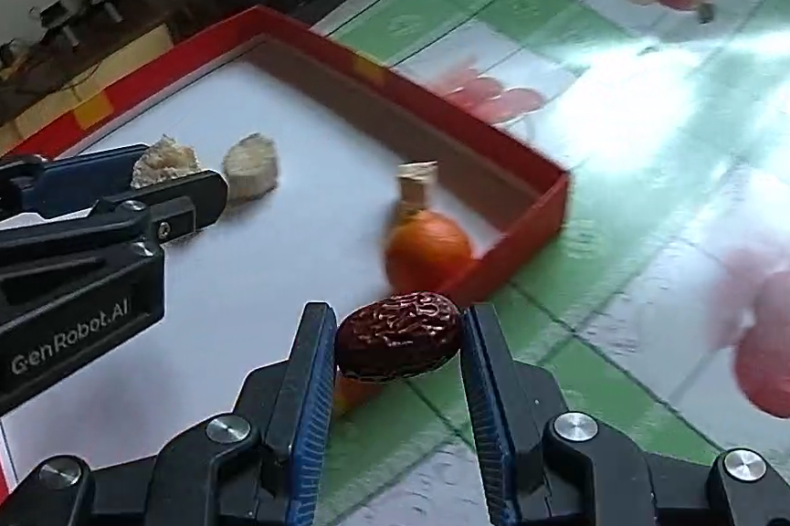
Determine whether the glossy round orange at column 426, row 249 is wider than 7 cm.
No.

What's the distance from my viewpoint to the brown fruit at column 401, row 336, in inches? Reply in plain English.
From the viewpoint of this photo, the brown fruit at column 401, row 336 is 4.4 in away.

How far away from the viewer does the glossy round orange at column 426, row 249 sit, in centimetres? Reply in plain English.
The z-distance from the camera to the glossy round orange at column 426, row 249 is 19.8 cm.

